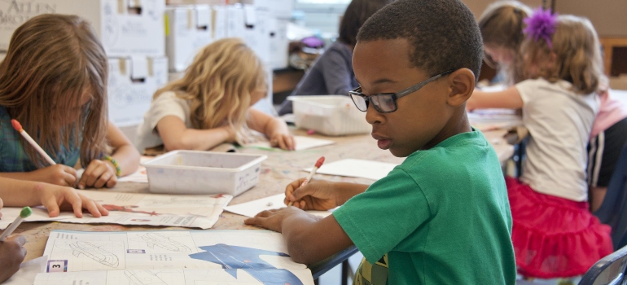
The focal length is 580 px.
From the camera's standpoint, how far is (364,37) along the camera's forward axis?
84cm

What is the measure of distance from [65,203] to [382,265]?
575mm

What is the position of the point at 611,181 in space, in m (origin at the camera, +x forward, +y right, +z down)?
(1.85, 0.94, 0.12)

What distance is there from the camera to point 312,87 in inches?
106

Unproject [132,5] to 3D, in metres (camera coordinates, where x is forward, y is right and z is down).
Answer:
(2.80, -0.87, -0.66)

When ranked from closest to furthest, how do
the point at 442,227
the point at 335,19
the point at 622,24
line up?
the point at 442,227, the point at 622,24, the point at 335,19

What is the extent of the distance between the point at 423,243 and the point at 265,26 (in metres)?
3.30

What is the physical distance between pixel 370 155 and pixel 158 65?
5.68 ft

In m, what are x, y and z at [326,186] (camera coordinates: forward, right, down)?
(1.07, 0.02, 0.08)

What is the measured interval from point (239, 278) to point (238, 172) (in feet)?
1.37

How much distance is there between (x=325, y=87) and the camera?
2705 millimetres

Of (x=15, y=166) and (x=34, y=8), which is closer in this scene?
(x=15, y=166)

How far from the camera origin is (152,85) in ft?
9.86

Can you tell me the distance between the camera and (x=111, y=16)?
269cm

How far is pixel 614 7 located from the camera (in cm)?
362

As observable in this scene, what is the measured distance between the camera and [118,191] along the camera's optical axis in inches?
48.3

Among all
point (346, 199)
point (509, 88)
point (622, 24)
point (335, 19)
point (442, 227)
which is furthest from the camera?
point (335, 19)

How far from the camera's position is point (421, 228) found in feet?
2.57

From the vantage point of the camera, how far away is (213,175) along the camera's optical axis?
1168 millimetres

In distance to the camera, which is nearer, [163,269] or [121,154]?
[163,269]

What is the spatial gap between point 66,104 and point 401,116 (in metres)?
0.76

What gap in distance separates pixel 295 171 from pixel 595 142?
51.3 inches

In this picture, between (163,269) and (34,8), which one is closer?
(163,269)
